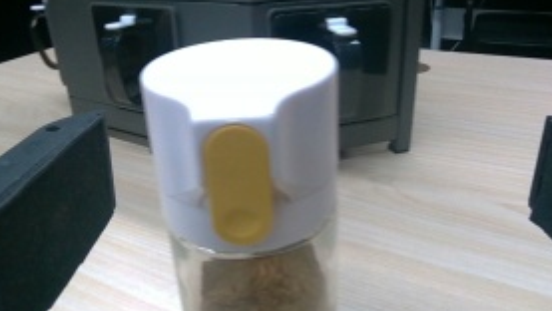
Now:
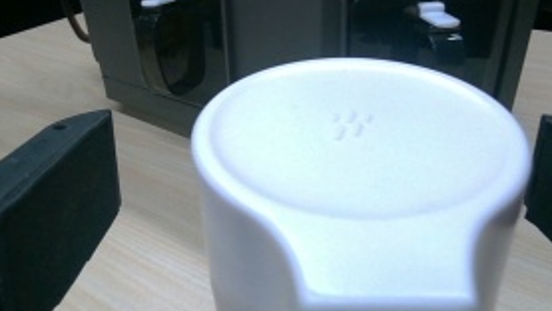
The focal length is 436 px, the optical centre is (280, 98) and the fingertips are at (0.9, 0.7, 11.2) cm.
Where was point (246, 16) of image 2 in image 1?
[192, 34]
